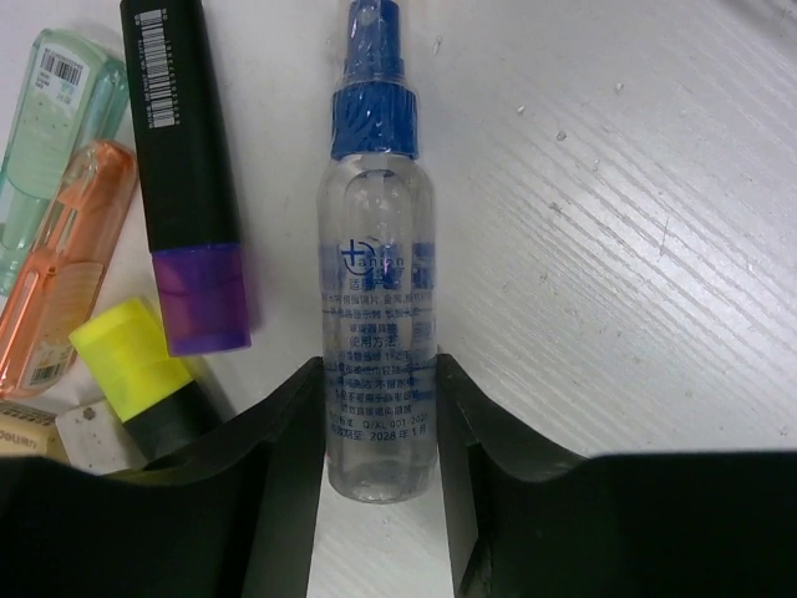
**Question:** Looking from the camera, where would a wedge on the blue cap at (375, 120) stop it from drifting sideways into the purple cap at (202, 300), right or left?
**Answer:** left

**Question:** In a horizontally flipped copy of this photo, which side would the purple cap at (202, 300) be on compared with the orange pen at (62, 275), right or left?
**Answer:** left

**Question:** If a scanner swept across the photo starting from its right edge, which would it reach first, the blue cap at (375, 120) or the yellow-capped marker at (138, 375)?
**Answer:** the blue cap

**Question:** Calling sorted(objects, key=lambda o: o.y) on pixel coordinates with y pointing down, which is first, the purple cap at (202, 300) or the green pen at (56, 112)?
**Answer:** the green pen

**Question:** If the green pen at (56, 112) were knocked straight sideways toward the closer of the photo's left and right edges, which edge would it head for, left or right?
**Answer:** left

